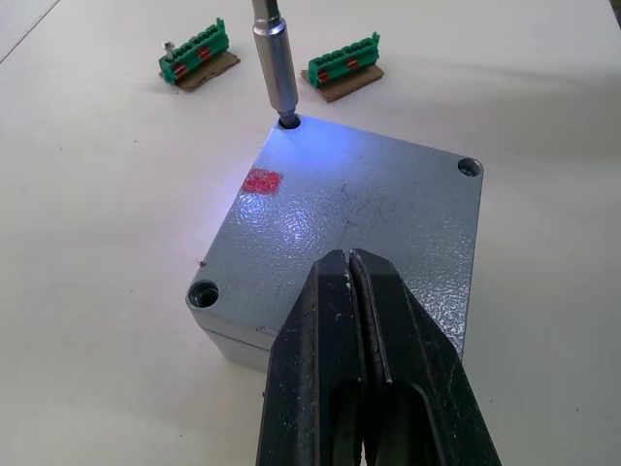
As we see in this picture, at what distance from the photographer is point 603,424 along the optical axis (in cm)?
12.9

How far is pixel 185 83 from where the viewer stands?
211 mm

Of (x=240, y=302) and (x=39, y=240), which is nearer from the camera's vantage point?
(x=240, y=302)

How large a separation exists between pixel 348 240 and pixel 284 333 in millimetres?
44

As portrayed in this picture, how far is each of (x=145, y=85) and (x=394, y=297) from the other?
0.655ft

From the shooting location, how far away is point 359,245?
10.6cm

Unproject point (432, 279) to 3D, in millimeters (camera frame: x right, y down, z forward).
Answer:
(32, 12, 101)

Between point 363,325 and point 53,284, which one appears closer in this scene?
point 363,325

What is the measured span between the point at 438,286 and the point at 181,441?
94 mm

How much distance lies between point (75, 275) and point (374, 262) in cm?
12.2

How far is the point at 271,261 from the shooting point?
0.338 feet

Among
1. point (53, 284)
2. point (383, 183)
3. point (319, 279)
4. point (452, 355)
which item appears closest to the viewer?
point (452, 355)

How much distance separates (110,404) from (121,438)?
0.01 m

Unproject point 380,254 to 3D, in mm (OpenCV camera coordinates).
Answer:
(19, 6, 104)

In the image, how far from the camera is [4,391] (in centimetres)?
12.7

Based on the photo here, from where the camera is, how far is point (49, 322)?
14.0cm

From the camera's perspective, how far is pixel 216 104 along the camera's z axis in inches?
8.17

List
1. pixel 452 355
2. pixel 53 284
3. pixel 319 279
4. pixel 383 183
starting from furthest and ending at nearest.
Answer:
1. pixel 53 284
2. pixel 383 183
3. pixel 319 279
4. pixel 452 355

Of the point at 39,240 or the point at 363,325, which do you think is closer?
the point at 363,325

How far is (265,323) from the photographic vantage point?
0.305 feet

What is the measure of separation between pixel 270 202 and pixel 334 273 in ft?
0.11

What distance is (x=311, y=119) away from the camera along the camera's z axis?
131mm

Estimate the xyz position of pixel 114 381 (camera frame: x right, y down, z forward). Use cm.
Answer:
(-6.8, 5.1, 13.0)
